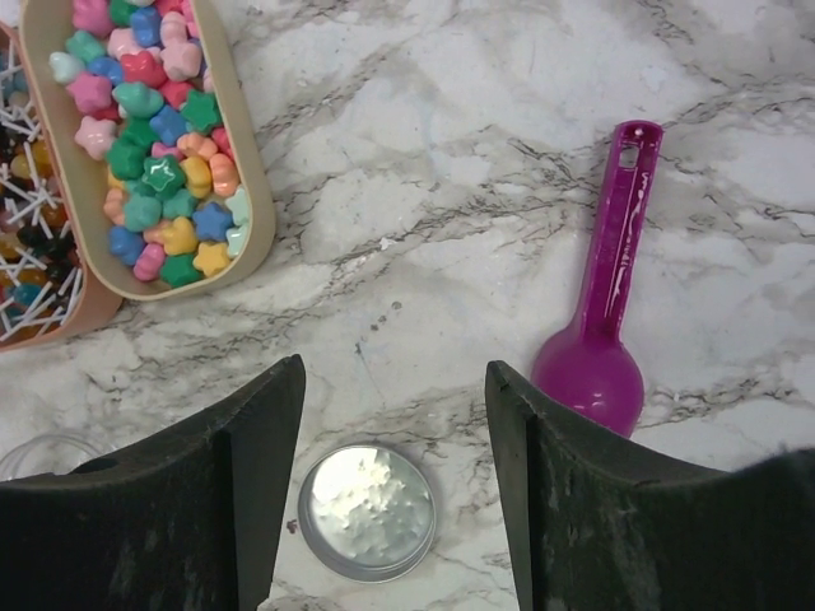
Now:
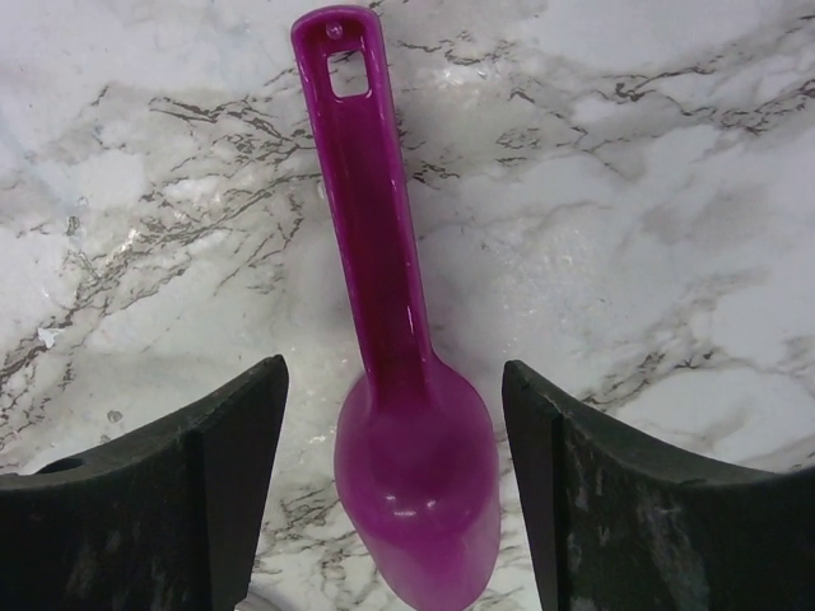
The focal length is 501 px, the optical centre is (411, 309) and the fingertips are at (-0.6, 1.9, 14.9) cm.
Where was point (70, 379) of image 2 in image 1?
[383, 273]
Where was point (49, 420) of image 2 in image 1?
[355, 294]
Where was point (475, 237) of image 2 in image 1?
[660, 267]
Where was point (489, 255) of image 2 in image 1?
[665, 280]
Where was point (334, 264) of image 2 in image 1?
[571, 257]
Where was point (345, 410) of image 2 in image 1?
[549, 343]
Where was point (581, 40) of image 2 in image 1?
[750, 179]
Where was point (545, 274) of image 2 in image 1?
[695, 303]
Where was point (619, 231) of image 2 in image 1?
[747, 291]
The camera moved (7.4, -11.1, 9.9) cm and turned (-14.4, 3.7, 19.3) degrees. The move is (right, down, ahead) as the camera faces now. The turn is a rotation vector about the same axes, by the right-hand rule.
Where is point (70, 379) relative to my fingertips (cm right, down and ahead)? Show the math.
Match in image 1: (383, 273)
Lens distortion: small
Corrected for the turn = (383, 273) rotated by (14.4, -3.7, -19.3) degrees = (316, 161)
Parallax in x = 316 - 70 = 246 px
Pixels from centre = 316 - 411 = -95 px
Depth = (focal length × move right - pixels from centre × move ahead) / parallax = (501 × 7.4 - (-95) × 9.9) / 246 = (3707.4 - (-940.5)) / 246 = 4647.9 / 246 = 18.9 cm
Right of the camera ≈ -13.1 cm
Down from the camera ≈ 2.7 cm
Offset = (right, down, depth) - fingertips = (-13.1, 2.7, 18.9) - (-0.6, 1.9, 14.9) = (-12.5, 0.8, 4.0) cm
Would closing now pinch that exact spot? no
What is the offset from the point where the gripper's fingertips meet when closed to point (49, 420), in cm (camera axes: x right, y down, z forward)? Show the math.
Match in image 1: (355, 294)
Lens distortion: small
Corrected for the turn = (355, 294) rotated by (14.4, -3.7, -19.3) degrees = (296, 192)
Parallax in x = 296 - 49 = 247 px
Pixels from centre = 296 - 411 = -115 px
Depth = (focal length × move right - pixels from centre × move ahead) / parallax = (501 × 7.4 - (-115) × 9.9) / 247 = (3707.4 - (-1138.5)) / 247 = 4845.9 / 247 = 19.6 cm
Right of the camera ≈ -14.4 cm
Down from the camera ≈ 4.4 cm
Offset = (right, down, depth) - fingertips = (-14.4, 4.4, 19.6) - (-0.6, 1.9, 14.9) = (-13.8, 2.5, 4.7) cm
Would closing now pinch that exact spot? no
